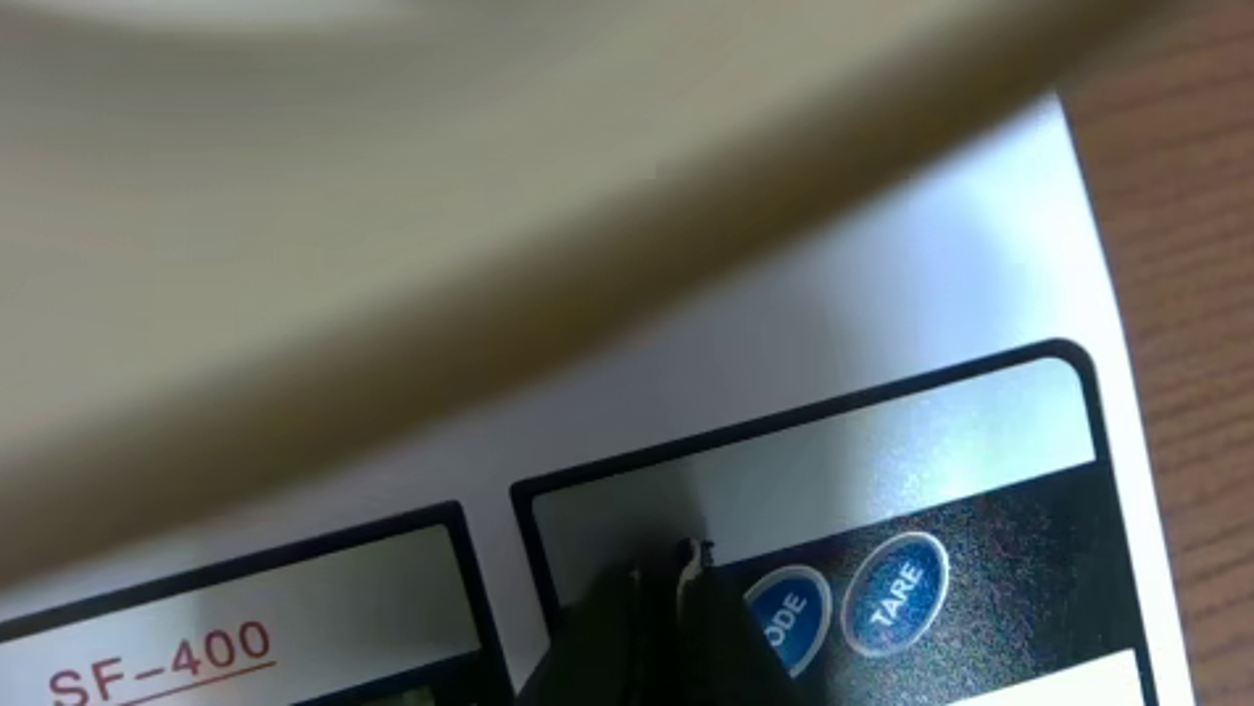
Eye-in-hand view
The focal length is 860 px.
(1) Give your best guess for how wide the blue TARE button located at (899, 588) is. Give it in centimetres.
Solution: 1.1 cm
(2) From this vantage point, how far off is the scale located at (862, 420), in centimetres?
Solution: 9.7 cm
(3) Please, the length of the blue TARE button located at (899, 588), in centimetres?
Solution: 1.6 cm
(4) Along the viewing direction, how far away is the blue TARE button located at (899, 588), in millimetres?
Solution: 98 mm
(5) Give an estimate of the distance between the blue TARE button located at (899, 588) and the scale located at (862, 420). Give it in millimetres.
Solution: 20 mm
